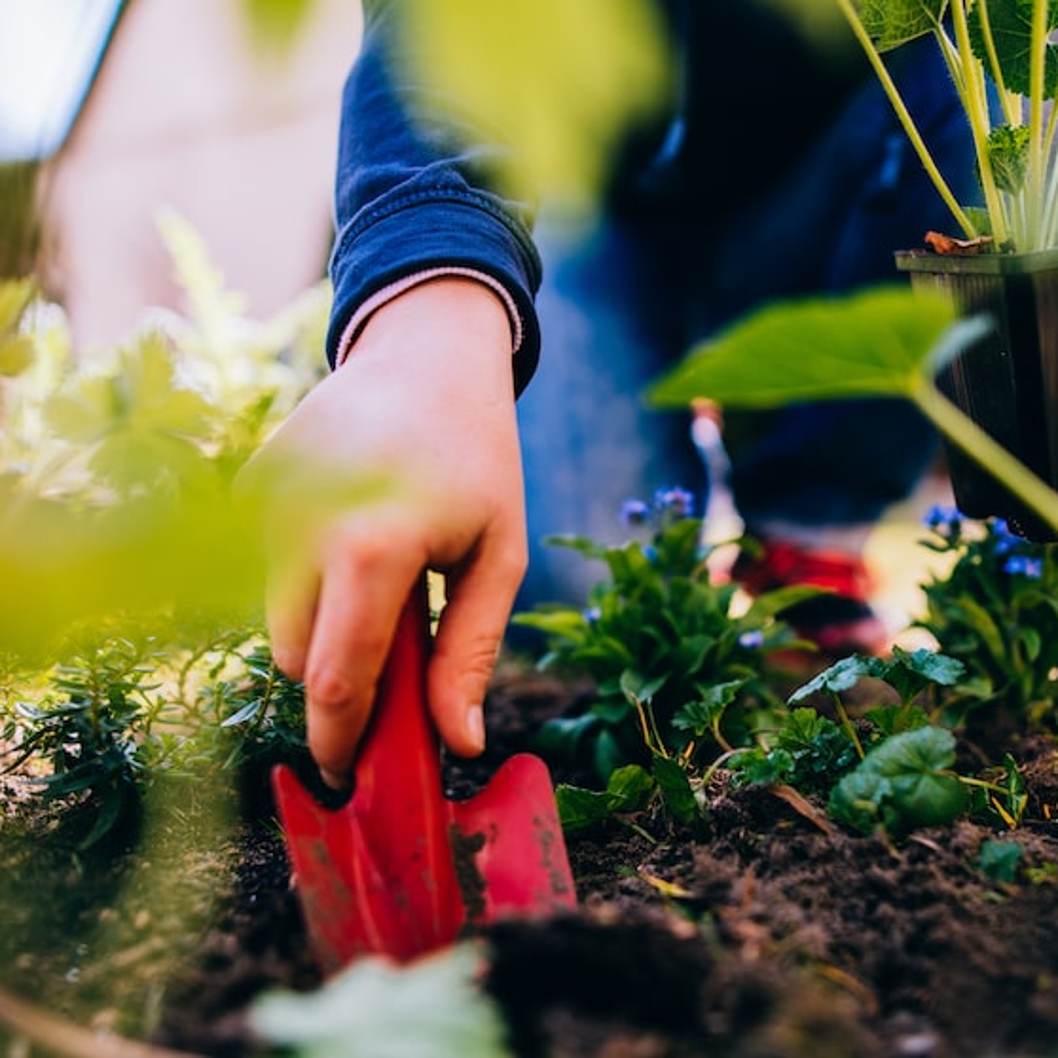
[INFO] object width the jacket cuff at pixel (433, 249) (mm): 80
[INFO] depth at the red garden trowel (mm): 417
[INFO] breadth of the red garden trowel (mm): 84
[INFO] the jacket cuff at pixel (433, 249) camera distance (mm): 504
